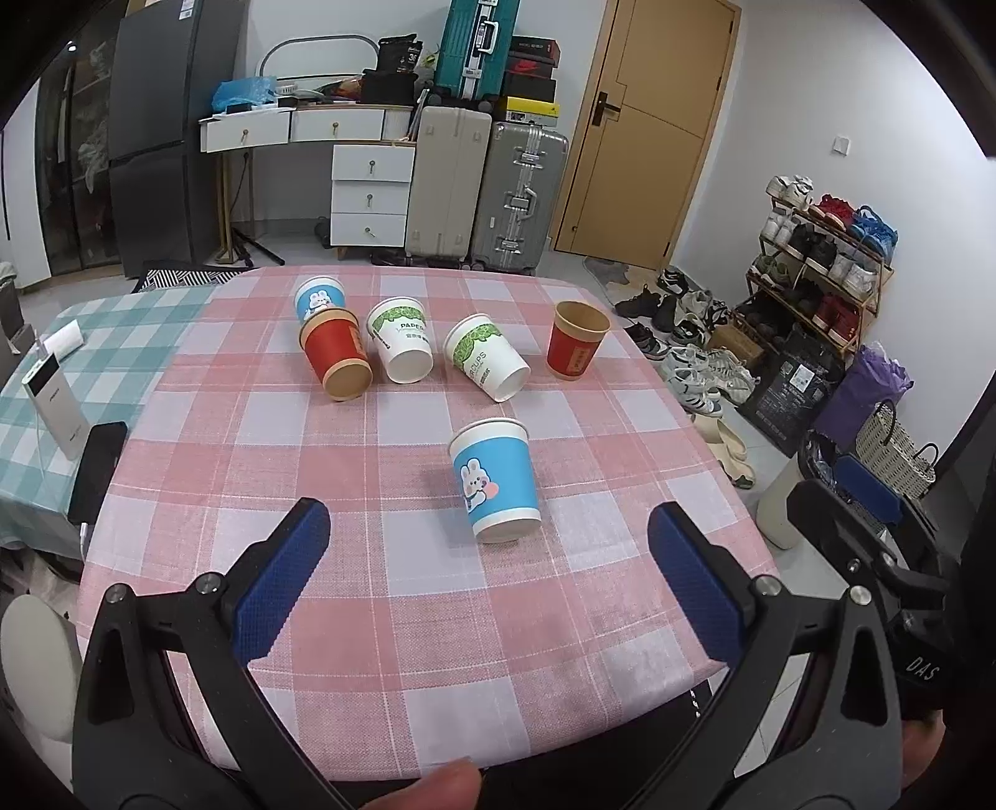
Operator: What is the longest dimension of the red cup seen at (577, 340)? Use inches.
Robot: About 4.2 inches.
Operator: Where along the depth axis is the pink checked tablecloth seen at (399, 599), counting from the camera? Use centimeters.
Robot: About 25.3 centimeters.
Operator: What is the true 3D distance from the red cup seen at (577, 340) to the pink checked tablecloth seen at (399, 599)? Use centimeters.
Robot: About 34.5 centimeters.
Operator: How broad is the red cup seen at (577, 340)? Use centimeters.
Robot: About 6.4 centimeters.
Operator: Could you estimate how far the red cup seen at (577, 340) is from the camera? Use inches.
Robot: About 17.9 inches.
